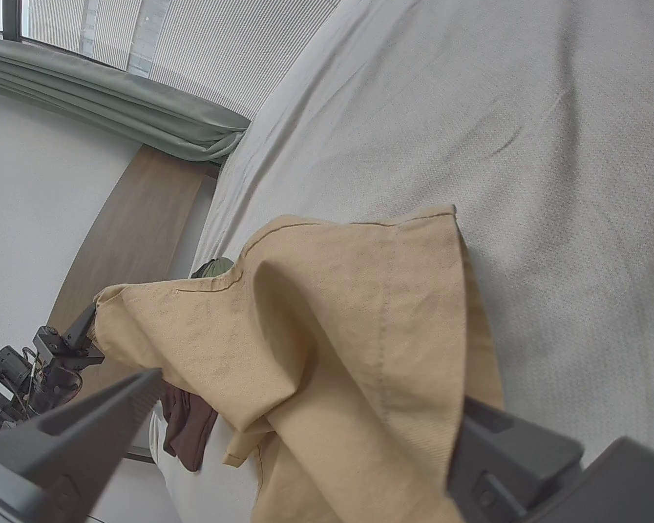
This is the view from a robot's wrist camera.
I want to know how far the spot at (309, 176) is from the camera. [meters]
0.360
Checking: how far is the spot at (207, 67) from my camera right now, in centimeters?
92.5
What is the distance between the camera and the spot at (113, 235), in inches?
32.3
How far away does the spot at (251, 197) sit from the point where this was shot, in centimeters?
57.7
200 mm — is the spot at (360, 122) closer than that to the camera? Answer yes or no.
no
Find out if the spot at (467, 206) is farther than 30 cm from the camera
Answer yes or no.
no
